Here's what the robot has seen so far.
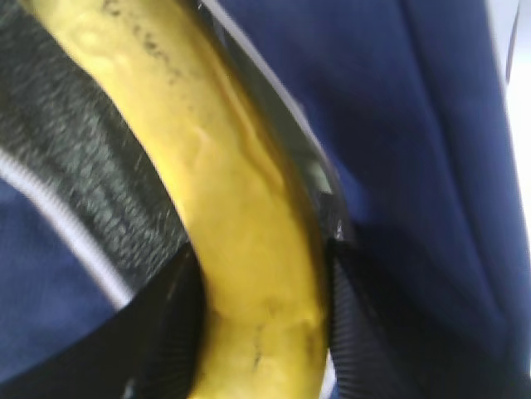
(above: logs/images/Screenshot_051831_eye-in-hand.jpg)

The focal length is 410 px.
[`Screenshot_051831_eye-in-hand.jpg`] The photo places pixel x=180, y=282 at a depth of 0.093 meters.
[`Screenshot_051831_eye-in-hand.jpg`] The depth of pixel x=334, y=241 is 0.116 meters.
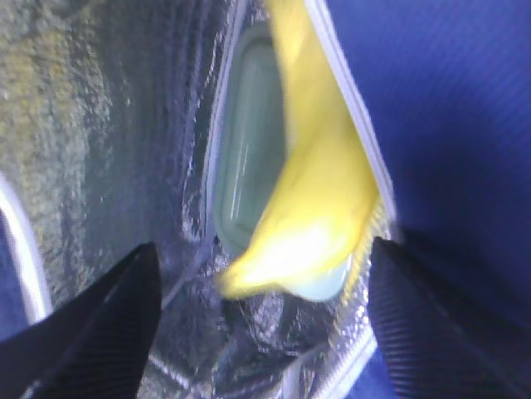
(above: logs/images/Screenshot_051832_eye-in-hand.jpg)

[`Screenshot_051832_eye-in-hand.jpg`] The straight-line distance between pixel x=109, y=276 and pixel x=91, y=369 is 0.025 meters.
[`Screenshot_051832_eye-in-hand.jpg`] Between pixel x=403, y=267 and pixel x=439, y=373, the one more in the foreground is pixel x=439, y=373.
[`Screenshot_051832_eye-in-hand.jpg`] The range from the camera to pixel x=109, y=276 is 0.096 meters.
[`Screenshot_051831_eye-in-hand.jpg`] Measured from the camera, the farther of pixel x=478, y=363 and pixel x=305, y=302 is pixel x=305, y=302.
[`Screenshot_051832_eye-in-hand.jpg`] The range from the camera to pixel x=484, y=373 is 0.063 meters.
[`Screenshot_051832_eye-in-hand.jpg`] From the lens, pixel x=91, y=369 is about 0.075 meters away.
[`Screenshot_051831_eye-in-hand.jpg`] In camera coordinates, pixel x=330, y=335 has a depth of 0.109 meters.
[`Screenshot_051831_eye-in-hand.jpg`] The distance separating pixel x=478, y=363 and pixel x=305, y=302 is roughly 0.038 meters.
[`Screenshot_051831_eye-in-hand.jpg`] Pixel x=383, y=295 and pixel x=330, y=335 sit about 0.028 meters from each other.
